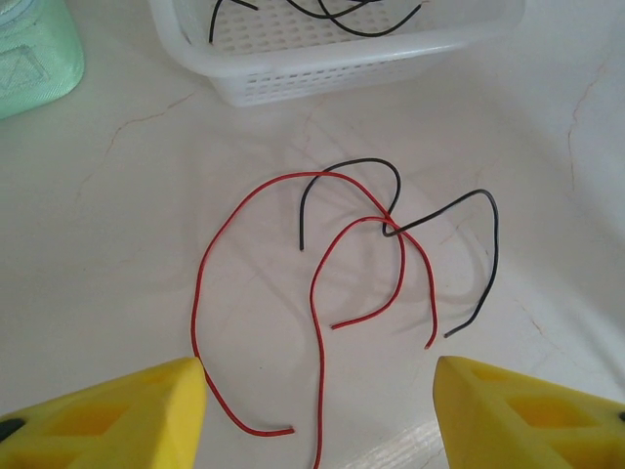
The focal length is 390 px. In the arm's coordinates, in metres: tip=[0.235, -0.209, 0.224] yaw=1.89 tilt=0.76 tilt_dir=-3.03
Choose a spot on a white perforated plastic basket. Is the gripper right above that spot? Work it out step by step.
White perforated plastic basket: at (271, 53)
Spot straight below the gripper: (268, 358)
Error right in the picture: about -0.009 m
Error up in the picture: about 0.182 m
Picture right, in the arm's axes = (cos(yaw), sin(yaw)) = (cos(1.89), sin(1.89)) = (-0.314, 0.949)
Picture up, in the arm's axes = (-sin(yaw), cos(yaw)) = (-0.949, -0.314)
Move = error right * picture right + error up * picture up = -0.009 * (-0.314, 0.949) + 0.182 * (-0.949, -0.314) = (-0.170, -0.066) m
Target = tip + move = (0.235, -0.209) + (-0.170, -0.066) = (0.065, -0.275) m
Distance to move = sqrt((-0.170)^2 + (-0.066)^2) = 0.182 m
Lined up (within 0.02 m)? 0.182 >= 0.02, so no
